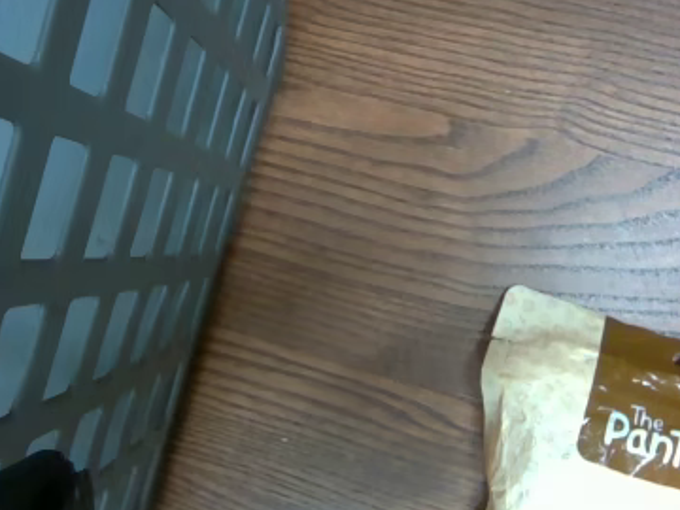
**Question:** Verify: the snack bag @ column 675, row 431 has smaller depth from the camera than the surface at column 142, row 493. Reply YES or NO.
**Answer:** YES

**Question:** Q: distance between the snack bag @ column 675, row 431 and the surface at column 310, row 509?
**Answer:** 16.4cm

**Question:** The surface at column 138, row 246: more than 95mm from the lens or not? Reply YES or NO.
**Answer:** YES

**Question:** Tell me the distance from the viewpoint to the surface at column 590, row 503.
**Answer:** 22.9cm

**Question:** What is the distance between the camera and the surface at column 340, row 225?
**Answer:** 28.6cm

